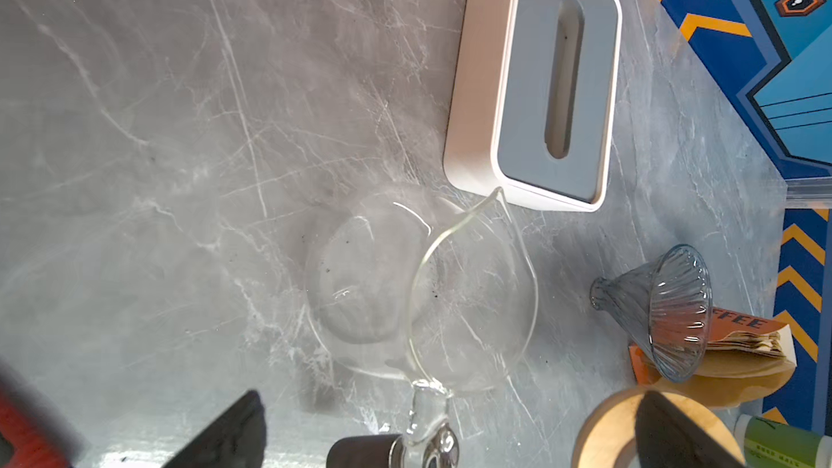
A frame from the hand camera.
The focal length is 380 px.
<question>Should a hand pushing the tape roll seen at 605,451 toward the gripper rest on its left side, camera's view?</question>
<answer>no</answer>
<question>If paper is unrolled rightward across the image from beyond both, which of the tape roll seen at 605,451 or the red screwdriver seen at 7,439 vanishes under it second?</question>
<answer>the tape roll</answer>
